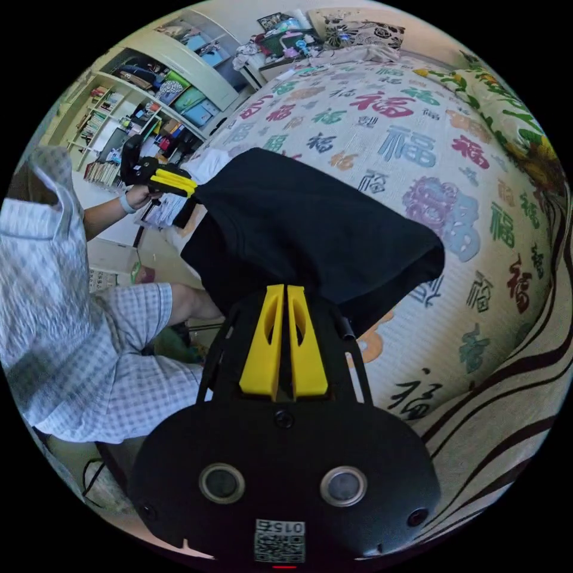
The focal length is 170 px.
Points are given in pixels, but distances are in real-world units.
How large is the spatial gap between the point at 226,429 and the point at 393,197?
0.399 metres

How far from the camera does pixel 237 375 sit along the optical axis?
0.062m

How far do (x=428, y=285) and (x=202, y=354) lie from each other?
4.024 ft

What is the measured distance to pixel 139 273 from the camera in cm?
145.4

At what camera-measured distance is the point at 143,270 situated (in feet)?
4.920

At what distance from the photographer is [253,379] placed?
6.1 cm

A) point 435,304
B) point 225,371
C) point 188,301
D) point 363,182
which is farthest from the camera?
point 188,301

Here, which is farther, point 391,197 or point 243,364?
point 391,197

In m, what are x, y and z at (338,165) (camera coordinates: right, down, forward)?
(0.127, -0.299, 0.321)

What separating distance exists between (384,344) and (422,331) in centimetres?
7.6

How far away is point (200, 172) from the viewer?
1.642 feet

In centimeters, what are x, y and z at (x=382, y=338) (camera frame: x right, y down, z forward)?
(17.2, 8.3, 26.0)

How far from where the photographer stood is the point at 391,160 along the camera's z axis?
0.265 meters

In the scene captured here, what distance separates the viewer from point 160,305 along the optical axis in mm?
443

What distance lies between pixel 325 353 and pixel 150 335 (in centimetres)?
55.8

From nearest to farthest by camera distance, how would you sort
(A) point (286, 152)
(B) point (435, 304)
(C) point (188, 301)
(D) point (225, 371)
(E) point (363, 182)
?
(D) point (225, 371) → (B) point (435, 304) → (E) point (363, 182) → (A) point (286, 152) → (C) point (188, 301)

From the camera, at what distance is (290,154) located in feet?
1.263

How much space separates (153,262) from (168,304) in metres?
1.855

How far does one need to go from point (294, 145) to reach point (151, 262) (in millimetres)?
2235

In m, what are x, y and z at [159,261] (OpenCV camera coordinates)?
(-1.501, -0.347, 1.651)

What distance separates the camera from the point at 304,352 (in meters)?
0.072

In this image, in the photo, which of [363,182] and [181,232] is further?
[181,232]

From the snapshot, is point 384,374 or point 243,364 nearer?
point 243,364
